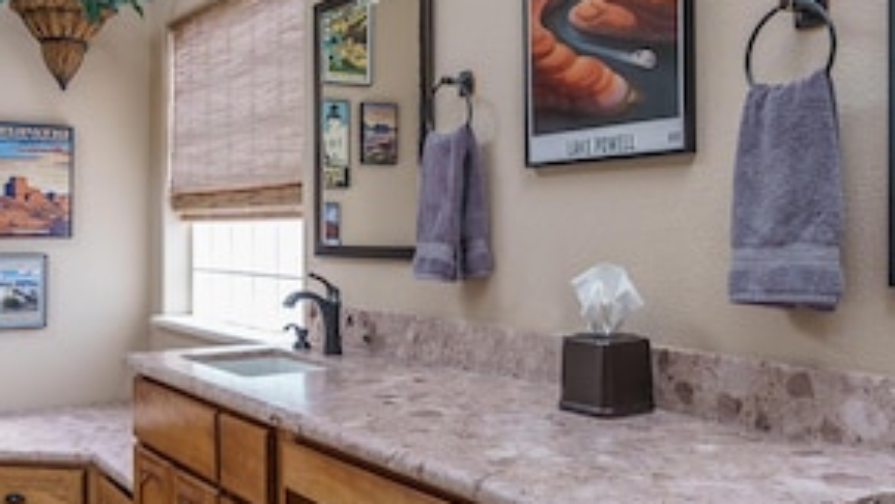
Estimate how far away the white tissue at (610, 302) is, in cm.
185.8
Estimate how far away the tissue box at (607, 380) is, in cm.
181.8
